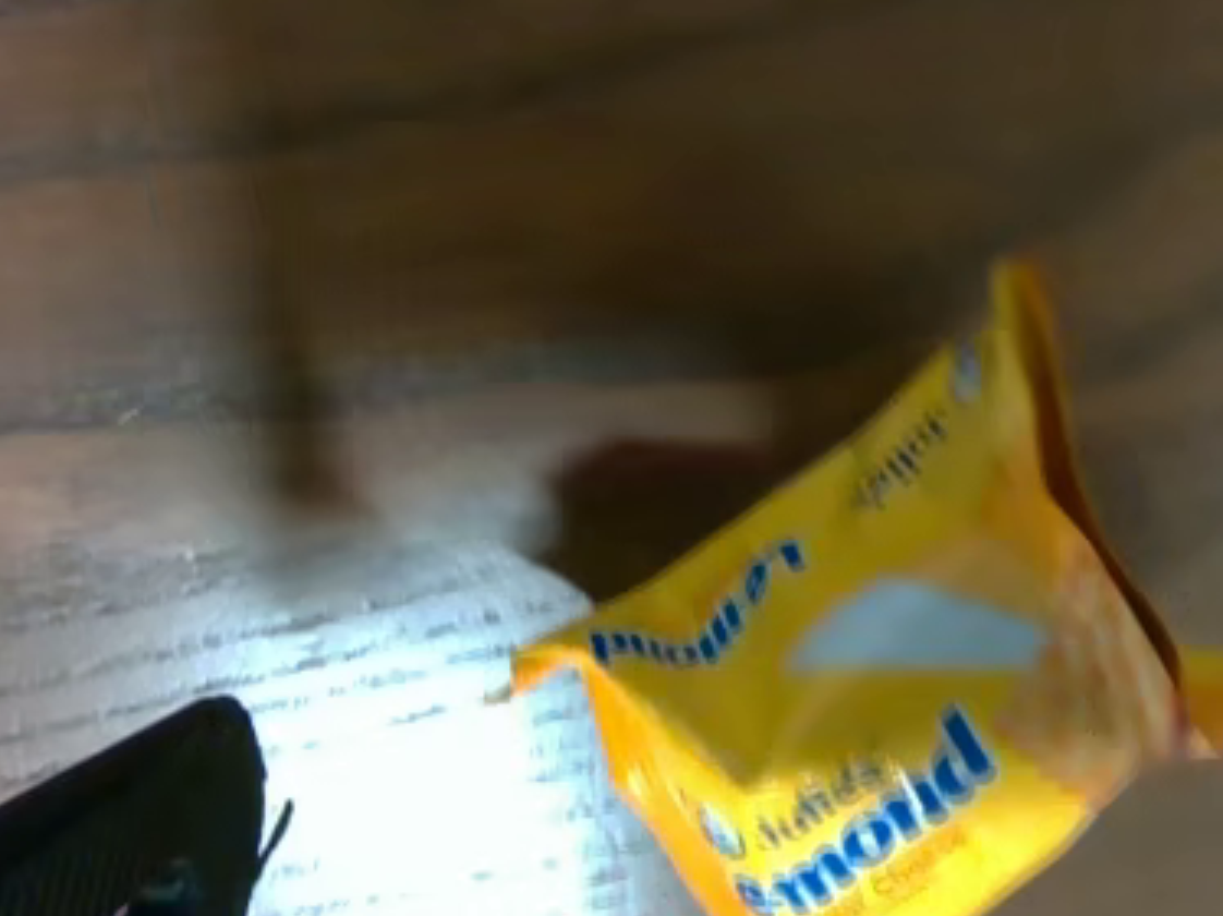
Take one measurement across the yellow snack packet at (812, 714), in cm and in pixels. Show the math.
Real size ≈ 5.9 cm
Edge pixels: (651, 822), (1095, 527)
Size in the image = sqrt((1095 - 651)^2 + (822 - 527)^2) = 533 px
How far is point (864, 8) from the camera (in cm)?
12.1
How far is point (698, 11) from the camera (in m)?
0.118
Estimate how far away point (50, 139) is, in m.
0.110
